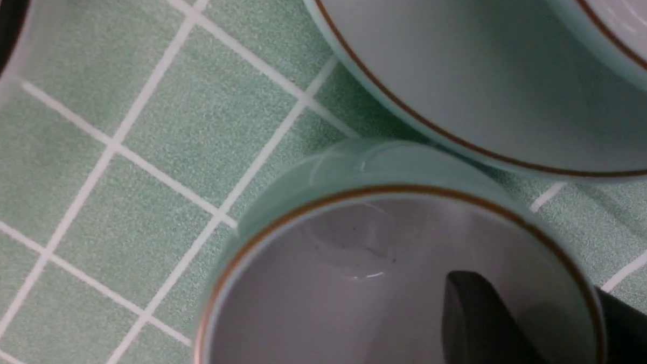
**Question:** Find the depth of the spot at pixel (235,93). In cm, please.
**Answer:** around 14.2 centimetres

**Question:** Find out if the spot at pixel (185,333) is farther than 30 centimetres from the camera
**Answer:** no

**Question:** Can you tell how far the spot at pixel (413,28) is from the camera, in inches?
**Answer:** around 4.8 inches

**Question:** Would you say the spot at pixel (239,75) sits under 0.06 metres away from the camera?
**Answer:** no

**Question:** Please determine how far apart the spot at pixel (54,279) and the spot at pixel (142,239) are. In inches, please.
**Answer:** around 1.4 inches

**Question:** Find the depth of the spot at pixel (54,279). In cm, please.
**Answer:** around 16.3 centimetres

